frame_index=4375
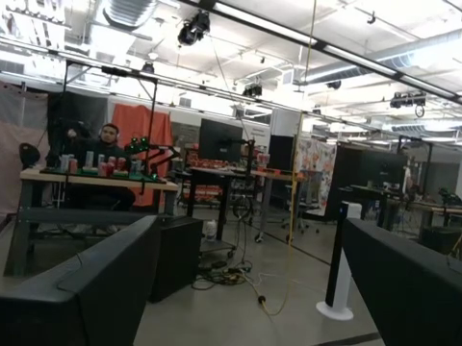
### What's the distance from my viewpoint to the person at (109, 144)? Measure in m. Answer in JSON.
{"estimate_m": 2.24}

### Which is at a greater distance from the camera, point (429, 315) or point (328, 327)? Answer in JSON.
{"estimate": "point (328, 327)"}

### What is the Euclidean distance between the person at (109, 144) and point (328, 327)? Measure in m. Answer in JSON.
{"estimate_m": 1.94}

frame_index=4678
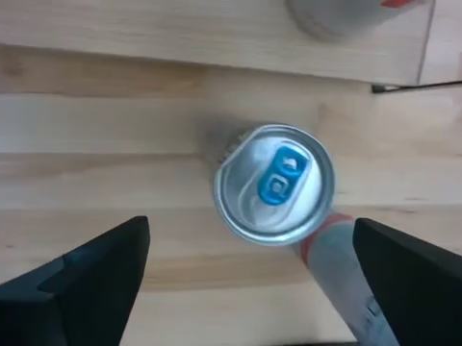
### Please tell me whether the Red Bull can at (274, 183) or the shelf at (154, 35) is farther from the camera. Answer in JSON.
{"estimate": "shelf"}

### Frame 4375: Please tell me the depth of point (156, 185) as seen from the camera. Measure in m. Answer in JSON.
{"estimate_m": 1.94}

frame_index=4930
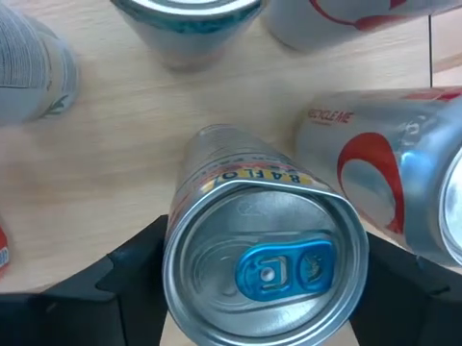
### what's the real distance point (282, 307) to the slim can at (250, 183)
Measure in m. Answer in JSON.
{"estimate_m": 0.04}

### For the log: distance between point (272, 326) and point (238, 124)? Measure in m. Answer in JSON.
{"estimate_m": 0.14}

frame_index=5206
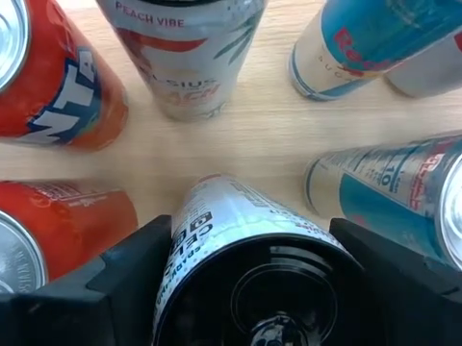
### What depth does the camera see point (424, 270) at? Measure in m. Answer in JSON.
{"estimate_m": 0.07}

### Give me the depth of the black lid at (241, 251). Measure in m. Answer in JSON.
{"estimate_m": 0.08}

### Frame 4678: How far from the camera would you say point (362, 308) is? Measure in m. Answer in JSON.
{"estimate_m": 0.18}

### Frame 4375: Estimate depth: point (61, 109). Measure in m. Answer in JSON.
{"estimate_m": 3.50}

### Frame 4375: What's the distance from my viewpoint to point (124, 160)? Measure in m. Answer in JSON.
{"estimate_m": 2.03}

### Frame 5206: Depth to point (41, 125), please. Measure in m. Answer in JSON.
{"estimate_m": 0.12}

